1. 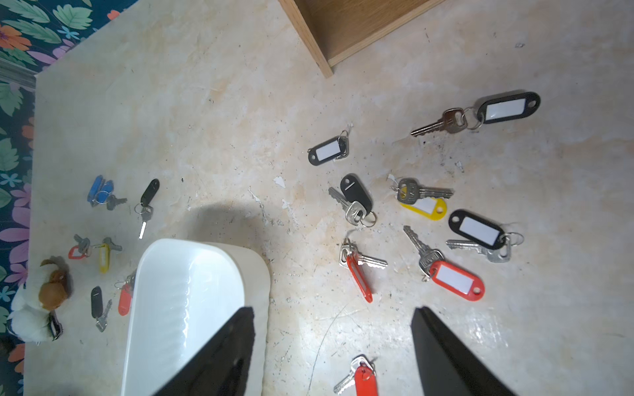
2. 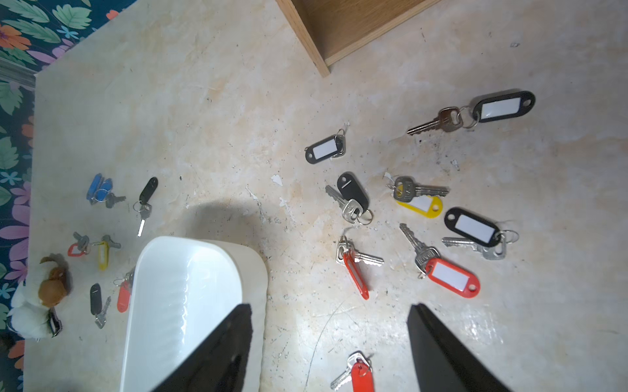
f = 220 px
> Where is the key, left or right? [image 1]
Right.
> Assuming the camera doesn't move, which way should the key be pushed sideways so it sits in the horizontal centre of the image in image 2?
Left.
